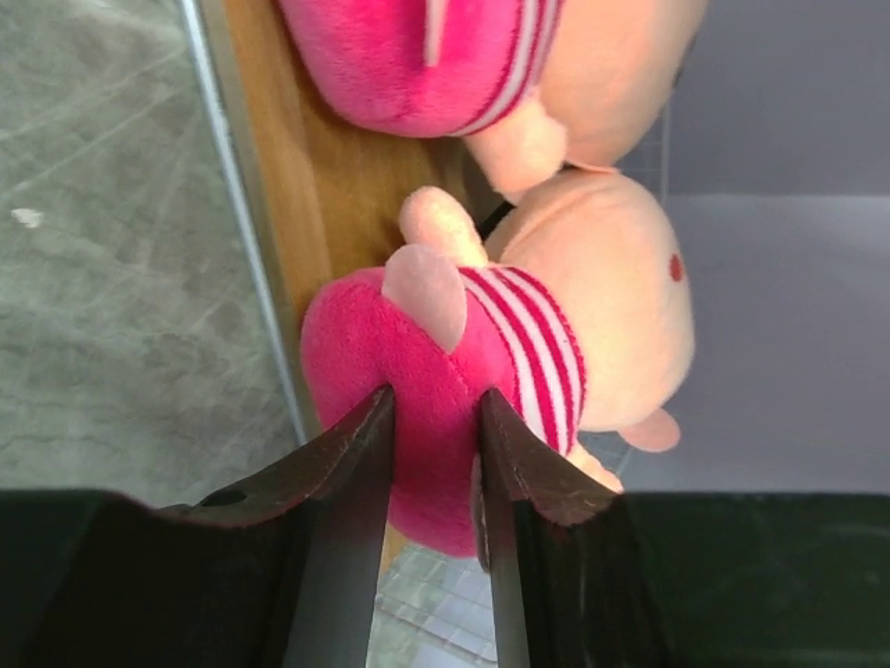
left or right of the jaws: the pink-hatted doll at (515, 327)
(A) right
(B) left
A
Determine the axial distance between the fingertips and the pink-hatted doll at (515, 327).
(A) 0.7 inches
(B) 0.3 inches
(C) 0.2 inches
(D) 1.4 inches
A
